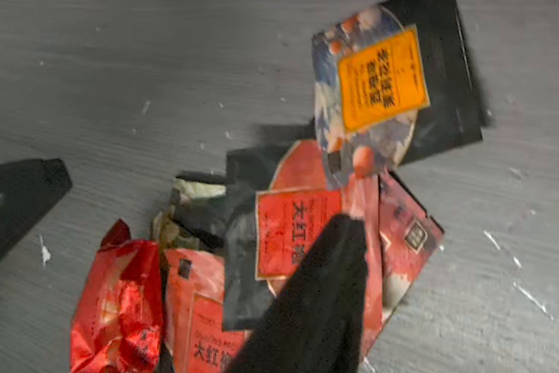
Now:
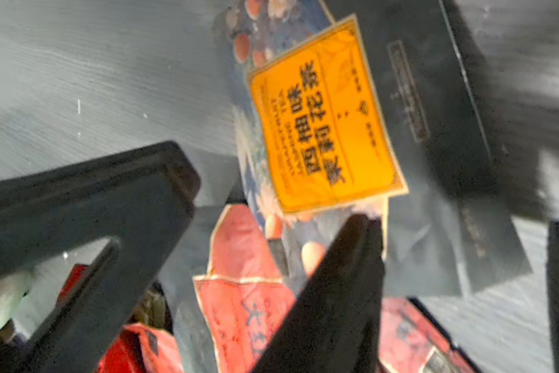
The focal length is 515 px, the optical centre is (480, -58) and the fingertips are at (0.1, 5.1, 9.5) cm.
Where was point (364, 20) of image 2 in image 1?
[420, 27]
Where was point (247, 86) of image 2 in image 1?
[335, 66]
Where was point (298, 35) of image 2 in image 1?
[379, 36]
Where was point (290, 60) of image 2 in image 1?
[371, 49]
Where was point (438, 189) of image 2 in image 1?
[450, 101]
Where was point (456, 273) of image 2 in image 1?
[447, 141]
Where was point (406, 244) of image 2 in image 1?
[424, 131]
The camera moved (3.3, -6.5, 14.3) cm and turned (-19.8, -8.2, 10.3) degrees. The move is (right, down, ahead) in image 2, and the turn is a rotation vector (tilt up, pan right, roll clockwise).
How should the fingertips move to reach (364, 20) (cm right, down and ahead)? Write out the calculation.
Match in image 1: (420, 27)
Lens distortion: small
Corrected for the turn = (420, 27) rotated by (19.8, 8.2, -10.3) degrees = (494, -149)
Parallax in y = -149 - 20 = -169 px
Pixels from centre = -149 - (-58) = -91 px
Depth = (focal length * move down - pixels from centre * move ahead) / parallax = (515 * (-6.5) - (-91) * 14.3) / (-169) = (-3347.5 - (-1301.3)) / (-169) = -2046.2 / (-169) = 12.1 cm
Right of the camera = (x - centre x) * depth / focal length = (364 - 480) * 12.1 / 515 = -2.7 cm
Down from the camera = (y - centre y) * depth / focal length = (20 - (-58)) * 12.1 / 515 = 1.8 cm
From the fingertips = (right, down, depth) - fingertips = (-2.7, 1.8, 12.1) - (0.1, 5.1, 9.5) = (-2.8, -3.3, 2.6) cm
Would closing now pinch that exact spot? no
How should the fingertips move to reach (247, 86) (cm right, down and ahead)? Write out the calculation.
Match in image 1: (335, 66)
Lens distortion: small
Corrected for the turn = (335, 66) rotated by (19.8, 8.2, -10.3) degrees = (423, -99)
Parallax in y = -99 - 86 = -185 px
Pixels from centre = -99 - (-58) = -41 px
Depth = (focal length * move down - pixels from centre * move ahead) / parallax = (515 * (-6.5) - (-41) * 14.3) / (-185) = (-3347.5 - (-586.3)) / (-185) = -2761.2 / (-185) = 14.9 cm
Right of the camera: about -6.7 cm
Down from the camera: about 3.9 cm
From the fingertips = (right, down, depth) - fingertips = (-6.7, 3.9, 14.9) - (0.1, 5.1, 9.5) = (-6.8, -1.2, 5.4) cm
Would closing now pinch that exact spot? no
